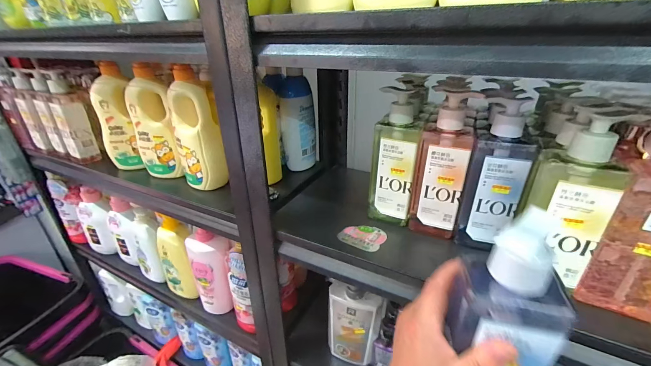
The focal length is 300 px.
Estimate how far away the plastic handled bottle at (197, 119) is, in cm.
58.0
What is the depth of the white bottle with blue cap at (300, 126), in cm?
66.0
